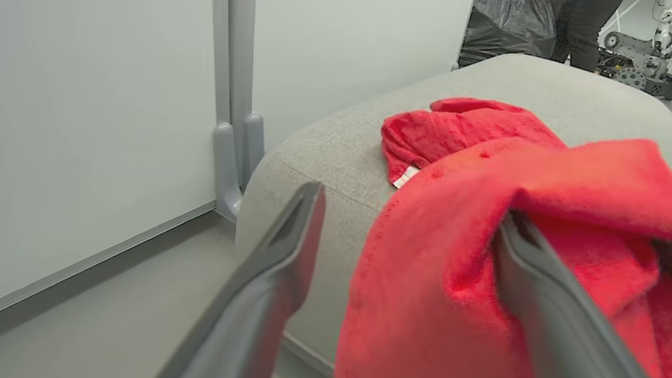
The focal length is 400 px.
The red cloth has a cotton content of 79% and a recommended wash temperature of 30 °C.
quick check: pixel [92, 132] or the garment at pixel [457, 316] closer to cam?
the garment at pixel [457, 316]

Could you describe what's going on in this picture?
A dark grey two-fingered gripper is by a red cloth, with one finger against or under its folds, over a rounded, light grey upholstered surface. Pale panels stand on the left. In the background there is a black plastic bag, part of someone in dark trousers and some mechanical equipment.

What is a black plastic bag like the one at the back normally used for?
Holding rubbish

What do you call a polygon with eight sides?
A polygon with eight sides is called an octagon.

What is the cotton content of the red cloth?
79%

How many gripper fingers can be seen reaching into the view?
Two gripper fingers

